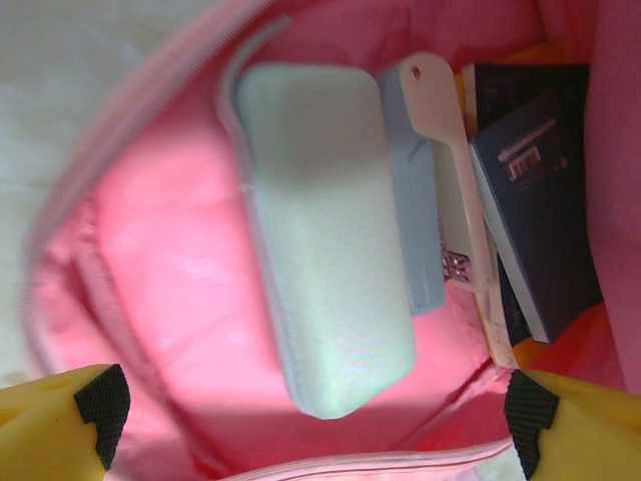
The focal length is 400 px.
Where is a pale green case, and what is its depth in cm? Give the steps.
Pixel: (326, 230)
Edges: (304, 66), (350, 412)
Size in the image = √((350 − 304)² + (412 − 66)²) = 349 px
True size ≈ 17.0 cm
Depth = focal length × true size ÷ size in the image = 400 × 17.0 ÷ 349 = 19.5 cm
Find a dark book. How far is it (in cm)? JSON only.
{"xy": [536, 200], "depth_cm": 25.3}
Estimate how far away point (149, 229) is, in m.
0.192
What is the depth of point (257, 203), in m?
0.182
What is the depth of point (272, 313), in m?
0.196
